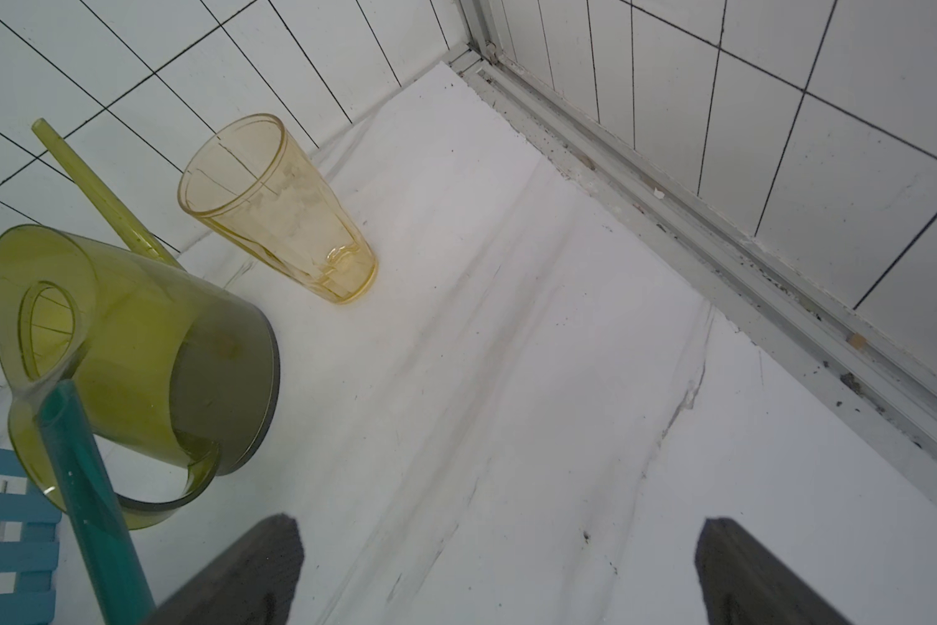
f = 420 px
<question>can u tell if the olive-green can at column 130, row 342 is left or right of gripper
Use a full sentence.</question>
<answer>To reach the olive-green can at column 130, row 342, the hand has to go left.</answer>
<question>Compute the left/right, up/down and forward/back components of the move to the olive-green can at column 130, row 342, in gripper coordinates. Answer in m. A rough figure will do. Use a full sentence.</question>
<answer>Measured from the fingertips in gripper coordinates, the olive-green can at column 130, row 342 lies 0.24 metres to the left, 0.05 metres down and 0.16 metres forward.</answer>
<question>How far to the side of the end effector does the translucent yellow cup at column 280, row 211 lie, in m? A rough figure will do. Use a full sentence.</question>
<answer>The left/right gap between the gripper fingers and the translucent yellow cup at column 280, row 211 measures 0.15 metres to the left.</answer>
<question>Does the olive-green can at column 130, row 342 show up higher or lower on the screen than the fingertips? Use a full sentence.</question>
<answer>The olive-green can at column 130, row 342 is higher in the camera image.</answer>
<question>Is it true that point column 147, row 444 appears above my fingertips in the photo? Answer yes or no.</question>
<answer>Yes.</answer>
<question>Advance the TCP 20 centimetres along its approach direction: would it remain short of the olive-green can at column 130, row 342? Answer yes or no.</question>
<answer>no</answer>
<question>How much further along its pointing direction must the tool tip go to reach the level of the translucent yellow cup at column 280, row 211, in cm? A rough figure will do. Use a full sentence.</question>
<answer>Along the tool axis, the translucent yellow cup at column 280, row 211 sits beyond the tool tip by 21 centimetres.</answer>
